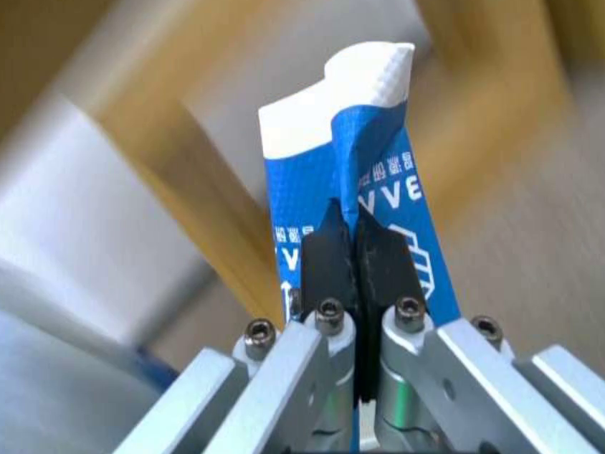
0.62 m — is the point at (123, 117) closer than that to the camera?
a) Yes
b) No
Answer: a) Yes
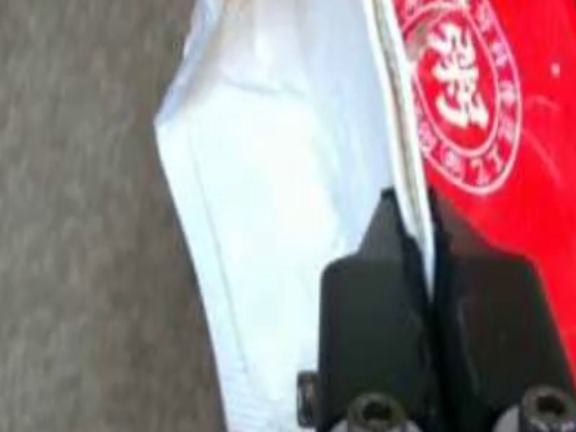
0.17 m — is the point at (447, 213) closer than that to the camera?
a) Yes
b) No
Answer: a) Yes
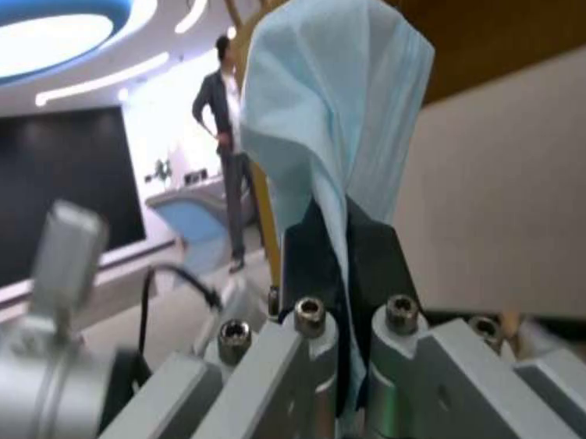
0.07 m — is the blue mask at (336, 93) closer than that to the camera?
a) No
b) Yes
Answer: a) No
